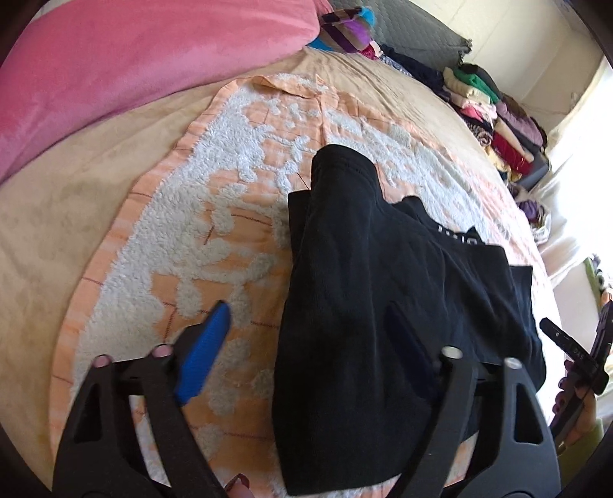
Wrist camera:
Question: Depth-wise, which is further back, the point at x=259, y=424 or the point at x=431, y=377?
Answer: The point at x=259, y=424.

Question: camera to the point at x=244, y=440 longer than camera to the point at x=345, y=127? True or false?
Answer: False.

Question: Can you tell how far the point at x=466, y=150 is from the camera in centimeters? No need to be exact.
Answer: 63 cm.

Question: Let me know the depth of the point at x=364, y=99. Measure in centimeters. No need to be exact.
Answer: 46 cm.

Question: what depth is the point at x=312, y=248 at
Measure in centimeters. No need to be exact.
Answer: 13 cm.

